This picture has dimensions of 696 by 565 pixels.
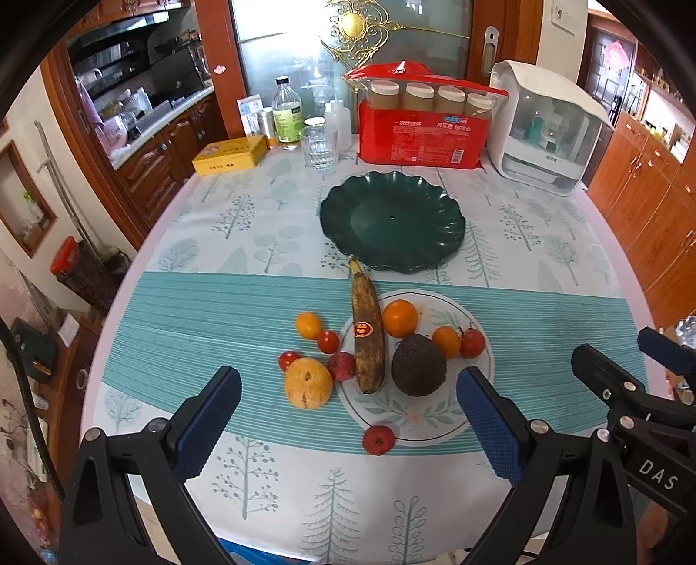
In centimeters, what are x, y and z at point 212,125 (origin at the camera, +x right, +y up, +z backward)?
(-104.7, 132.3, -158.9)

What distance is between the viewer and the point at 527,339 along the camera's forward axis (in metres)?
0.316

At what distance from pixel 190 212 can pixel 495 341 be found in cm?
62.6

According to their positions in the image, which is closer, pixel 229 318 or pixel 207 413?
pixel 207 413

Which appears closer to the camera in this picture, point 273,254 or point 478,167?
point 273,254

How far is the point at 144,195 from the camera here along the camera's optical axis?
1.087 m

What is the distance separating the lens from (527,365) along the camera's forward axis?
0.973ft

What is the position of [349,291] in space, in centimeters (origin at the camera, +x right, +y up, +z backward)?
(0.5, 0.4, -37.2)

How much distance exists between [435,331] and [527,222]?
0.357m

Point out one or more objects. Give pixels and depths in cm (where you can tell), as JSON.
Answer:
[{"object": "tomato", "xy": [473, 343], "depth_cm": 29.5}, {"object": "yellow tin", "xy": [231, 154], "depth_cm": 54.3}, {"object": "dark avocado", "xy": [419, 366], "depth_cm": 25.7}, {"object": "yellow pear-like fruit", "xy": [308, 383], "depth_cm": 25.7}, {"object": "white floral plate", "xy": [431, 428], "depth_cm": 26.8}, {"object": "glass", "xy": [320, 146]}]

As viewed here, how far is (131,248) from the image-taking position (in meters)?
1.093

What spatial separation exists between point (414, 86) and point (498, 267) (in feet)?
1.232

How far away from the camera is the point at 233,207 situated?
492mm

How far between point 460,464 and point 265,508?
228mm

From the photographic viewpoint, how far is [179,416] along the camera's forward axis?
7.1cm

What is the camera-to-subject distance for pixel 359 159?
56.9 cm

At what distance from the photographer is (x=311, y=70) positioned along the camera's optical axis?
520mm

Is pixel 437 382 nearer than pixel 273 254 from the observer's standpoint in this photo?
Yes
